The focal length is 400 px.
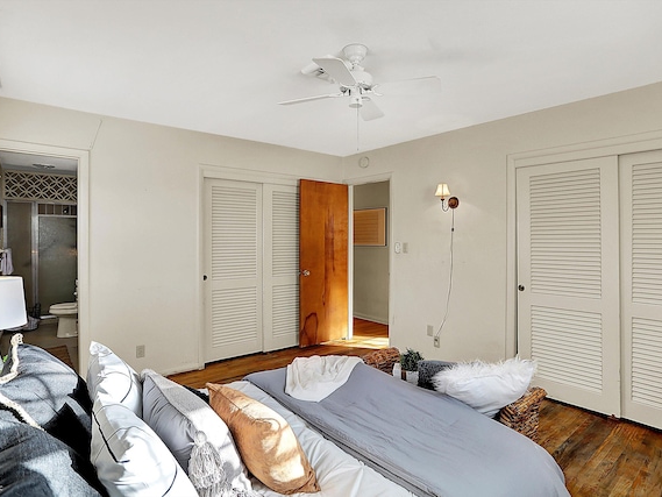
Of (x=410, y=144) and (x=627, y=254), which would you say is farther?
(x=410, y=144)

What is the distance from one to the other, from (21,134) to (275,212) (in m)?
2.44

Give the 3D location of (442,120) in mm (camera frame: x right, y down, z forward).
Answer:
(1020, -1168, 3669)

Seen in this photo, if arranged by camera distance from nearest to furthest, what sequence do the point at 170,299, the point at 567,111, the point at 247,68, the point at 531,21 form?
the point at 531,21
the point at 247,68
the point at 567,111
the point at 170,299

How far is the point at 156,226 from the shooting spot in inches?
152

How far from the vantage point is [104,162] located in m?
3.58

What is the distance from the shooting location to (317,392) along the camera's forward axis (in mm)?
2133

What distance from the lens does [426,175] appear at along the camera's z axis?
4.27 meters

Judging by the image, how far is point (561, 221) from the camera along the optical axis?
3293 millimetres

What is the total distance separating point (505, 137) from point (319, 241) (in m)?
2.49

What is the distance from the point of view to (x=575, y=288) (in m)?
3.23

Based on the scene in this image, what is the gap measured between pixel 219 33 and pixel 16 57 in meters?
1.32

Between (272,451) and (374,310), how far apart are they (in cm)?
552

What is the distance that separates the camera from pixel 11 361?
1.51m

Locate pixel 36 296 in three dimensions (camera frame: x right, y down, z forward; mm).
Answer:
(-4264, 691, 5942)

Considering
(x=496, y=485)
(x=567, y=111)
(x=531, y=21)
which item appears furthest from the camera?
(x=567, y=111)

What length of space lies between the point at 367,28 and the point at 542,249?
238cm

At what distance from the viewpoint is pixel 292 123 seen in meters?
3.81

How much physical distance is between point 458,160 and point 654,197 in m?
1.62

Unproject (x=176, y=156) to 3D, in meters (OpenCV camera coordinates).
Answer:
(-1.51, -0.90, 3.98)

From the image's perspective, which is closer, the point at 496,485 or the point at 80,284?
the point at 496,485

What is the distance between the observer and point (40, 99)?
3.20m
